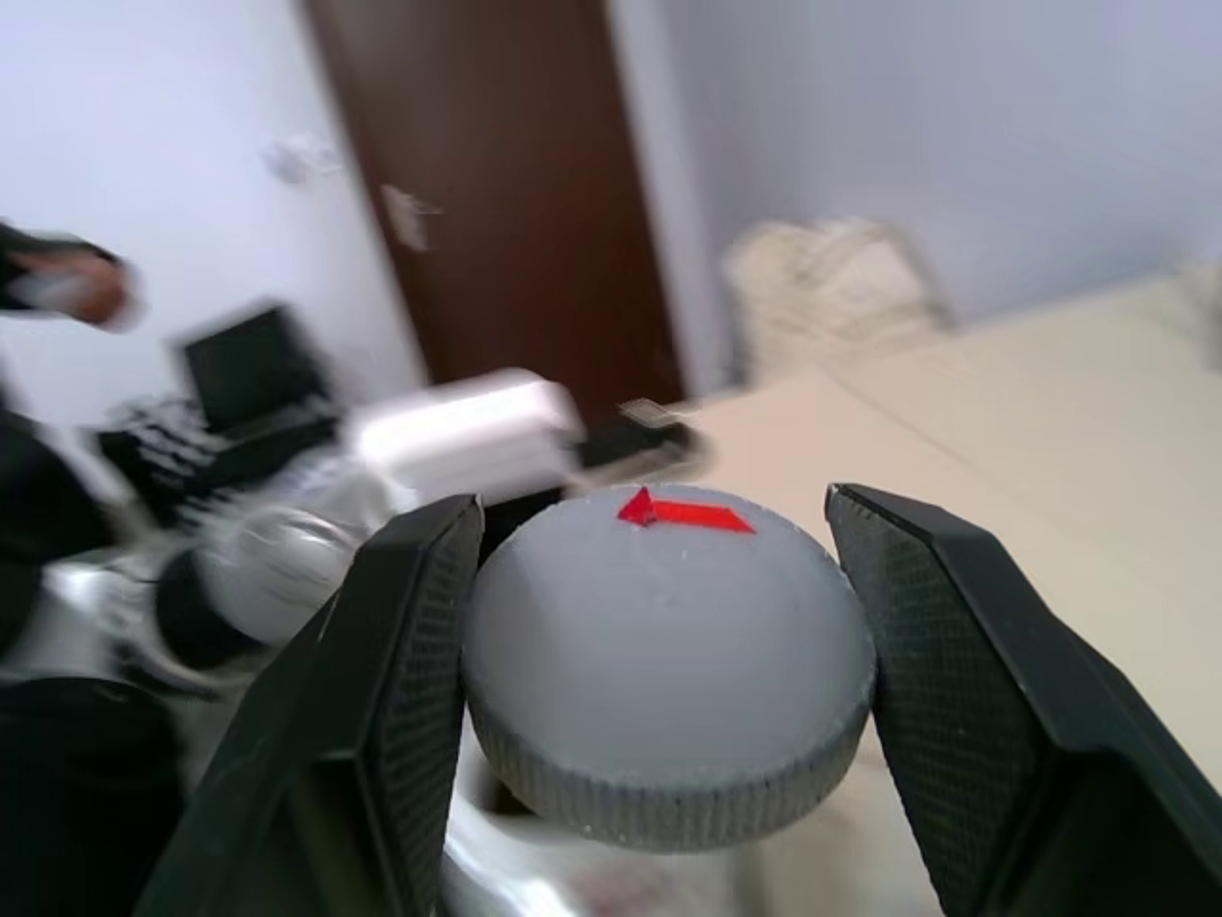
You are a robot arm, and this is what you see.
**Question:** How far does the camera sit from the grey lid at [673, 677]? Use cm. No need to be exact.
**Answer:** 8cm

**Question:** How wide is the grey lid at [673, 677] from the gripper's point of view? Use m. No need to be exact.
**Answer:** 0.04m

